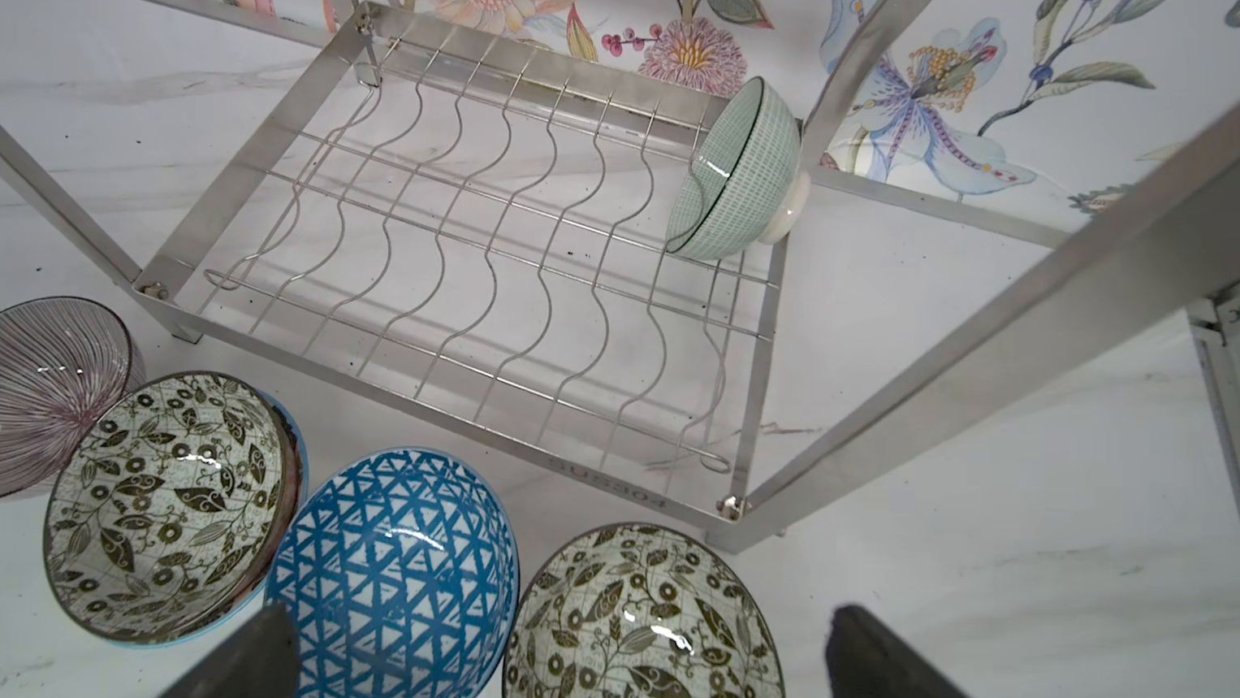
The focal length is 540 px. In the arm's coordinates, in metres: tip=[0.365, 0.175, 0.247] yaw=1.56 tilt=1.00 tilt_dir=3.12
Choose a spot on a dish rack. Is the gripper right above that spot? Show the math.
Dish rack: pixel (417, 243)
Spot straight below the gripper: (543, 655)
Error right in the picture ≈ -0.098 m
Error up in the picture ≈ 0.259 m
Picture right, in the arm's axes = (cos(yaw), sin(yaw)) = (cos(1.56), sin(1.56)) = (0.011, 1.000)
Picture up, in the arm's axes = (-sin(yaw), cos(yaw)) = (-1.000, 0.011)
Move = error right * picture right + error up * picture up = -0.098 * (0.011, 1.000) + 0.259 * (-1.000, 0.011) = (-0.260, -0.095) m
Goal = tip + move = (0.365, 0.175) + (-0.260, -0.095) = (0.105, 0.080) m
Length of the move = sqrt((-0.260)^2 + (-0.095)^2) = 0.277 m
Lined up (within 0.02 m)? 0.277 >= 0.02, so no
